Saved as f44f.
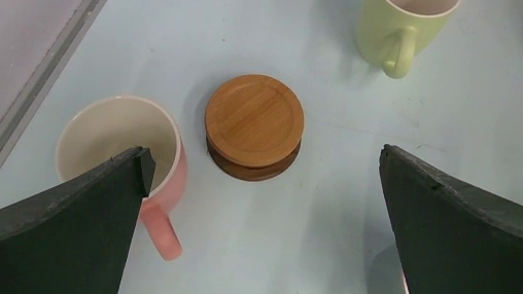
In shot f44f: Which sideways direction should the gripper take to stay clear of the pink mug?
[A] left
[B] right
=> B
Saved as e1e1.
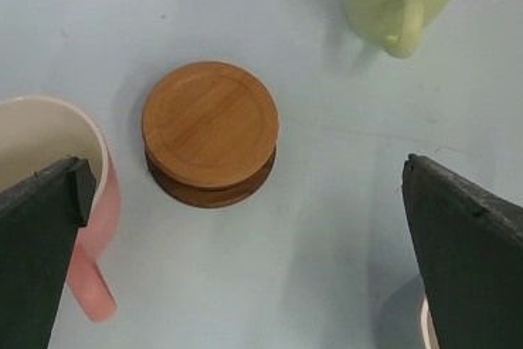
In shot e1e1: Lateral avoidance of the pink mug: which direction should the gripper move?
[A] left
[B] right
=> B
